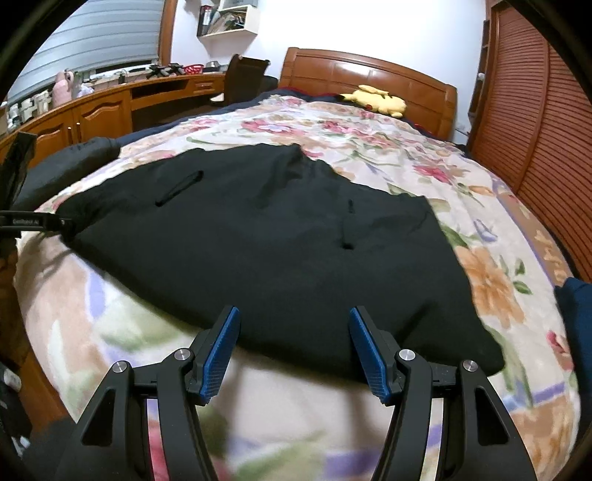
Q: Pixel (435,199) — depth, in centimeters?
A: About 38.1 centimeters.
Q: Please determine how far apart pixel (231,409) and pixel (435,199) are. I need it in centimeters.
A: 45.9 centimeters
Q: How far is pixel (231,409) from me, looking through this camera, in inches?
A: 4.0 inches.
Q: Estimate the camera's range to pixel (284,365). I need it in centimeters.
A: Roughly 12.8 centimeters.
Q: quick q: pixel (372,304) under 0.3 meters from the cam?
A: Yes
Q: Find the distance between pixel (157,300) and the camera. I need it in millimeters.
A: Looks like 137 millimeters.
